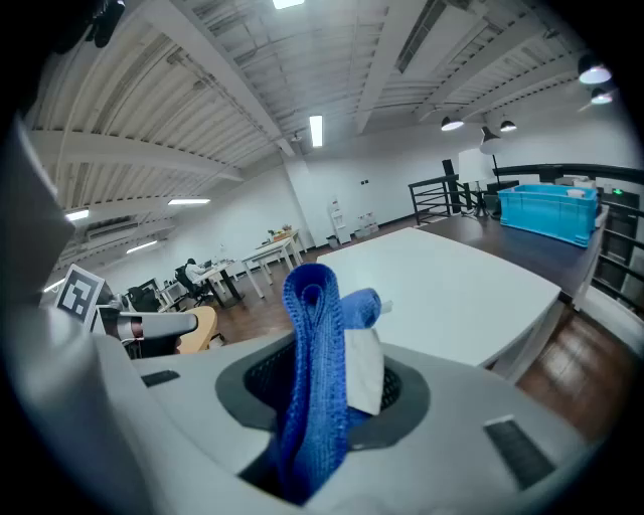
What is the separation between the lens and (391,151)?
127.37 inches

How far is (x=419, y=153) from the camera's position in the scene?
3.128 meters

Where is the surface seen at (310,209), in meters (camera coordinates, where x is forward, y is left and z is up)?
(3.765, 0.347, 1.149)

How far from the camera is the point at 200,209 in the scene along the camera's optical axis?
12.890ft

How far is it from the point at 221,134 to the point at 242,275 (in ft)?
12.554

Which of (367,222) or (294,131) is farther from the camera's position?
(367,222)

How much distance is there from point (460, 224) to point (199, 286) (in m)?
4.628

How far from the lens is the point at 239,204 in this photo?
3.887 meters

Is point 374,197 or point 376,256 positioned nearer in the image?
point 376,256

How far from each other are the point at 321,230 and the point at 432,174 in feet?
11.054

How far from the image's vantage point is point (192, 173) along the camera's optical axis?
2.477 metres

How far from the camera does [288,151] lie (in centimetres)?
300.1

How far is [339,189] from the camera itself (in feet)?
11.967

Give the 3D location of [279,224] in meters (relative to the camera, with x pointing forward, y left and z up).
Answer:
(4.069, 1.245, 0.830)

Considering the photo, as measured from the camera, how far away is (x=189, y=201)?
2633mm

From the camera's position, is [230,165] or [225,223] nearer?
[230,165]

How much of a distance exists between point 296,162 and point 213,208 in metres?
2.867
